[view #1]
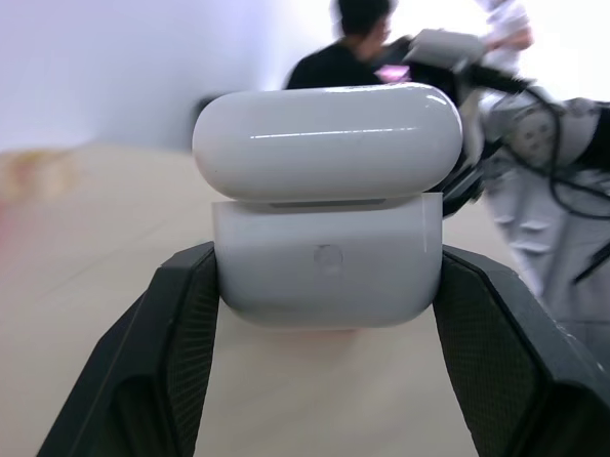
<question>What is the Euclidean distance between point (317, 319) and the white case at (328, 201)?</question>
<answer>Just about 2.6 centimeters.</answer>
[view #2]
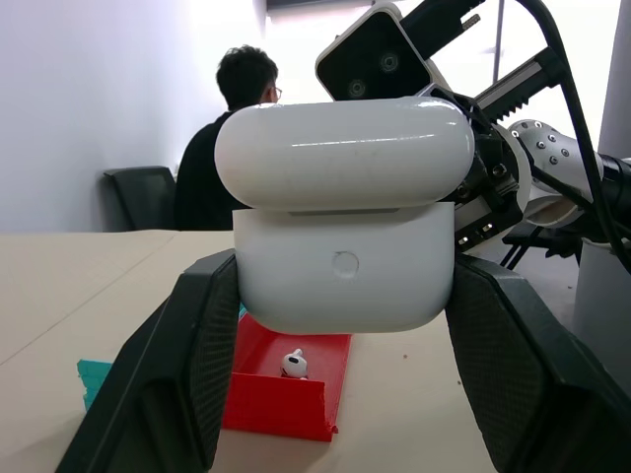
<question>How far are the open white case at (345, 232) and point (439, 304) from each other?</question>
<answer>approx 2.7 centimeters</answer>
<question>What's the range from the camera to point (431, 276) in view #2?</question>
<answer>Its depth is about 8.4 centimeters.</answer>
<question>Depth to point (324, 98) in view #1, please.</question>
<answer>8.1 centimeters or so.</answer>
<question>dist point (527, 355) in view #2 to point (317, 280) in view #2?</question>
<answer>4.2 centimeters or so.</answer>
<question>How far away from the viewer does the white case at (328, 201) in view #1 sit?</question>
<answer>8.6 centimeters from the camera.</answer>
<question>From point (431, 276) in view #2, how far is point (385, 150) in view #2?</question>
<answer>About 2.9 centimeters.</answer>
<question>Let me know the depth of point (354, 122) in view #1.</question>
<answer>The depth is 7.9 centimeters.</answer>
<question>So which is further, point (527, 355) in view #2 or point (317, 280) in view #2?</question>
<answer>That's point (317, 280) in view #2.</answer>
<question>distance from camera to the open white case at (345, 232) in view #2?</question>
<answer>The camera is 8.5 centimeters from the open white case at (345, 232) in view #2.</answer>
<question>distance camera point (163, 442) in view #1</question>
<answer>It's about 6.3 centimeters away.</answer>
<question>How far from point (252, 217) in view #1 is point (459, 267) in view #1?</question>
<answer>4.4 centimeters</answer>
